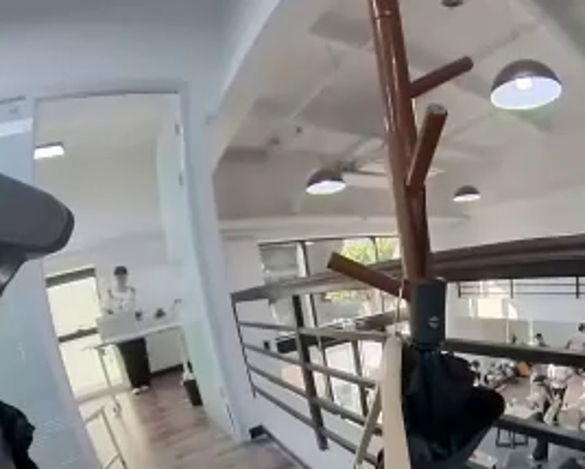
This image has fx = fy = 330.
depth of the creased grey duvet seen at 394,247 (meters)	Can't see any creased grey duvet.
